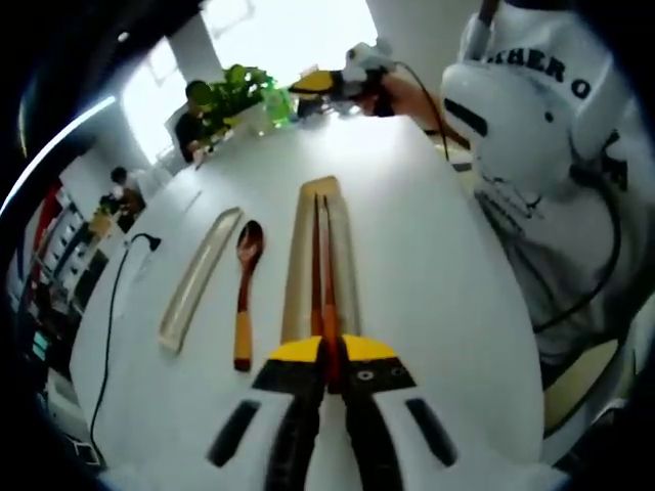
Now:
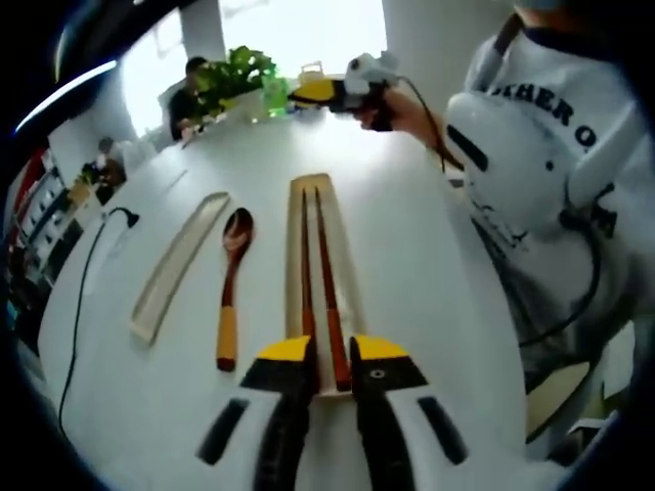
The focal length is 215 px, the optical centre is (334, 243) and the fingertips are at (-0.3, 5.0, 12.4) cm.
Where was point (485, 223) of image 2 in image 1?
[497, 197]
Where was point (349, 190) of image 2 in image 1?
[355, 189]
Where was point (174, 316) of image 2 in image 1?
[198, 325]
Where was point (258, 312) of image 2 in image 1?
[270, 315]
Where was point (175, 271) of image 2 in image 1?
[196, 285]
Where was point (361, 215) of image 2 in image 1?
[368, 212]
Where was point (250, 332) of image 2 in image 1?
[263, 335]
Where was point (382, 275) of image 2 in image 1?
[387, 270]
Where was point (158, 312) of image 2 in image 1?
[183, 323]
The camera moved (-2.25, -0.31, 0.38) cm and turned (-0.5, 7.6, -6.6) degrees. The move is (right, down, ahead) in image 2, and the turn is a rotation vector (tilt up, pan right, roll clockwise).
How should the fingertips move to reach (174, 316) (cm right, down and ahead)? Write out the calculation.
Same point in image 1: (198, 325)
Lens distortion: too large to triangulate
Estimated depth ≈ 16.3 cm
Right of the camera ≈ -16.2 cm
Down from the camera ≈ 7.4 cm
From the fingertips = (right, down, depth) - fingertips = (-16.2, 7.4, 16.3) - (-0.3, 5.0, 12.4) = (-15.9, 2.4, 3.9) cm
Would closing now pinch that exact spot? no
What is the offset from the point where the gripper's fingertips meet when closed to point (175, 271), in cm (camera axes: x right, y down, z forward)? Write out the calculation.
Same point in image 1: (196, 285)
Lens distortion: too large to triangulate
Estimated depth ≈ 20.4 cm
Right of the camera ≈ -19.1 cm
Down from the camera ≈ 3.4 cm
From the fingertips = (right, down, depth) - fingertips = (-19.1, 3.4, 20.4) - (-0.3, 5.0, 12.4) = (-18.8, -1.6, 8.0) cm
Would closing now pinch that exact spot? no
